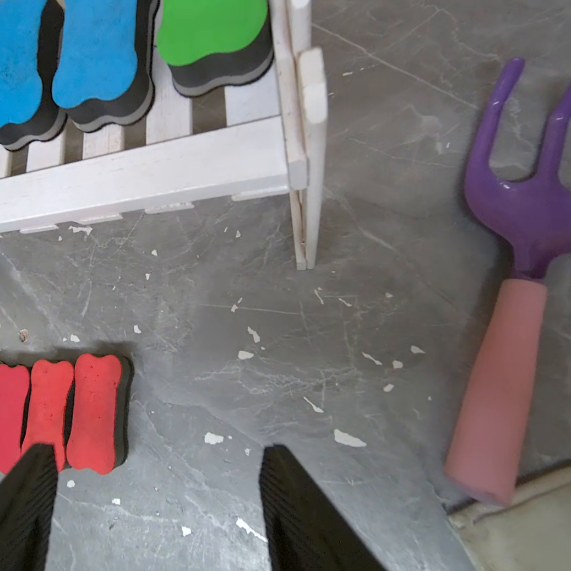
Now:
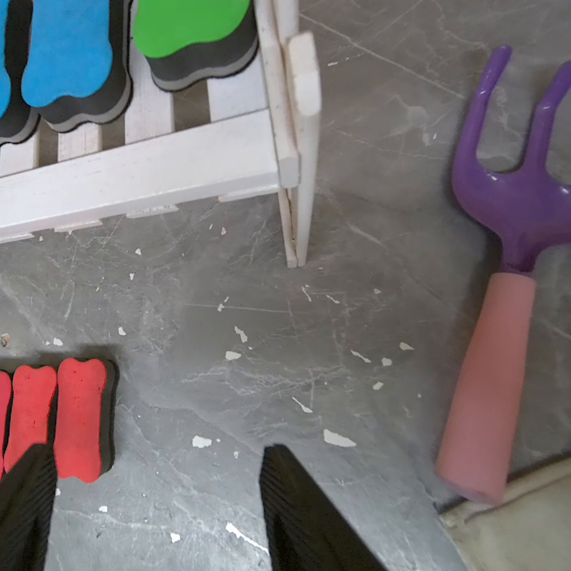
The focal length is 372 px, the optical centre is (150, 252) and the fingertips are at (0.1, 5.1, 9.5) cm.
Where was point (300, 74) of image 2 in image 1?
[309, 85]
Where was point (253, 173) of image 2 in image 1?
[264, 175]
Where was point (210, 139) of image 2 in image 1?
[225, 142]
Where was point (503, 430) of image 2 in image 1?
[513, 434]
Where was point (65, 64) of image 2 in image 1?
[93, 69]
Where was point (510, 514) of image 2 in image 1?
[519, 516]
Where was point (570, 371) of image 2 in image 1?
out of view
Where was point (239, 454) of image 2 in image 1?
[250, 452]
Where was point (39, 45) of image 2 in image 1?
[69, 51]
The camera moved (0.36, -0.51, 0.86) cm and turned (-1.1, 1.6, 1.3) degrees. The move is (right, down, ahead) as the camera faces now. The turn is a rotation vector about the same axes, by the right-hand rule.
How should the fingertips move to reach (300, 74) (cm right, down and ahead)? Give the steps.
In image 1: (309, 85)
Lens distortion: small
Corrected for the turn = (309, 85) rotated by (1.1, -1.6, -1.3) degrees = (294, 75)
Parallax in x = 294 - 300 = -6 px, too small to triangulate
Estimated depth ≈ 8.5 cm
Right of the camera ≈ 3.4 cm
Down from the camera ≈ -3.8 cm
Offset = (right, down, depth) - fingertips = (3.4, -3.8, 8.5) - (0.1, 5.1, 9.5) = (3.3, -8.9, -1.0) cm
Is that point where the fingertips would close? no
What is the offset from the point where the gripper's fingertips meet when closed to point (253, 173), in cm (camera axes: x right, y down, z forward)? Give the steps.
In image 1: (264, 175)
Lens distortion: small
Corrected for the turn = (264, 175) rotated by (1.1, -1.6, -1.3) degrees = (251, 166)
Parallax in y = 166 - 173 = -7 px, too small to triangulate
Estimated depth ≈ 11.3 cm
Right of the camera ≈ 3.1 cm
Down from the camera ≈ -2.2 cm
Offset = (right, down, depth) - fingertips = (3.1, -2.2, 11.3) - (0.1, 5.1, 9.5) = (3.0, -7.3, 1.8) cm
Is that point where the fingertips would close? no
